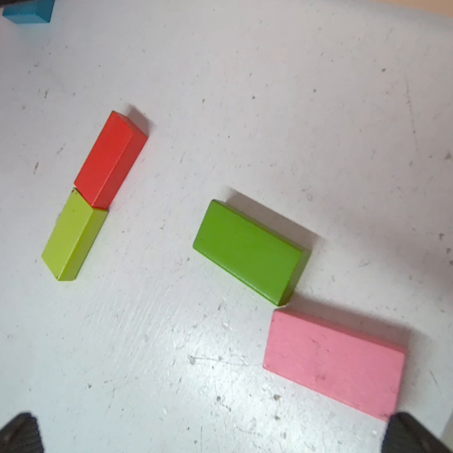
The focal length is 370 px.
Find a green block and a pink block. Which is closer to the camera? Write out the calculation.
Green block: at (236, 243), depth ~ 20.2 cm
Pink block: at (343, 363), depth ~ 16.8 cm
Depths: 16.8 < 20.2
Closer: pink block
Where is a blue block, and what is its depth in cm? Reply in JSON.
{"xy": [32, 11], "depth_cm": 32.9}
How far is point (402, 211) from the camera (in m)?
0.174
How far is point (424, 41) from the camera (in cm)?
17.7
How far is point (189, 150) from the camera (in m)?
0.243
